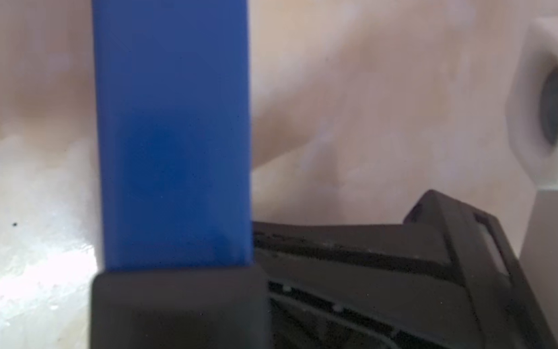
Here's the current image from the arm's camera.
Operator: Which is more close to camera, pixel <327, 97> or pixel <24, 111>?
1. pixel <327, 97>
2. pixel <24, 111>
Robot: 2.
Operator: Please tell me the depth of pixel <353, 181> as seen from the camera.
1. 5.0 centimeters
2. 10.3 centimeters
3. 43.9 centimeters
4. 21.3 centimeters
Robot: 4.
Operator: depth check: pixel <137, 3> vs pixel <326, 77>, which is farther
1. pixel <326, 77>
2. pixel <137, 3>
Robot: 1.
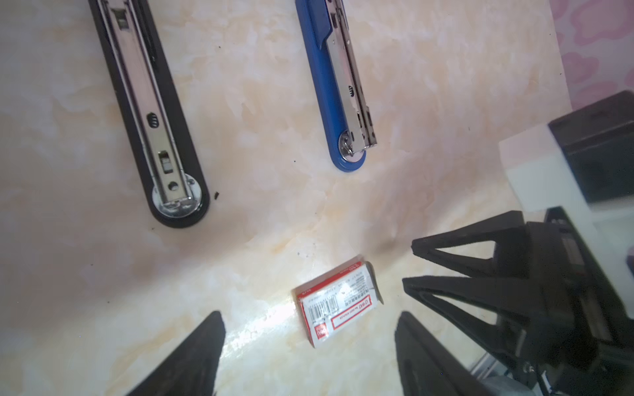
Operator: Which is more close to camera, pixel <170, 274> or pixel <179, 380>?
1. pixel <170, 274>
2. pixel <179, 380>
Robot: 2.
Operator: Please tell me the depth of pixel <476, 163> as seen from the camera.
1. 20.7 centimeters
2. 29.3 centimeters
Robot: 2.
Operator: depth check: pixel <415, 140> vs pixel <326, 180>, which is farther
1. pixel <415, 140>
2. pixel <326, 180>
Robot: 1.
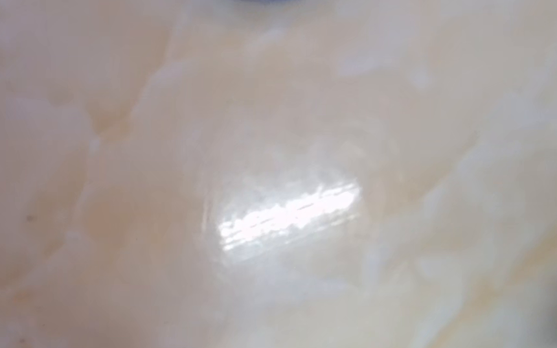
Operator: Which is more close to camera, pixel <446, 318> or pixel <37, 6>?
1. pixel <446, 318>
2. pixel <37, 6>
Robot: 2.
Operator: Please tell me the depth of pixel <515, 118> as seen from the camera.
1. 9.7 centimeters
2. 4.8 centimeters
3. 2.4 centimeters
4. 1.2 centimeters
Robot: 1.
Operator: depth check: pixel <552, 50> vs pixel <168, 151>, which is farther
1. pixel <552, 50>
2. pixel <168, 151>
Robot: 1.
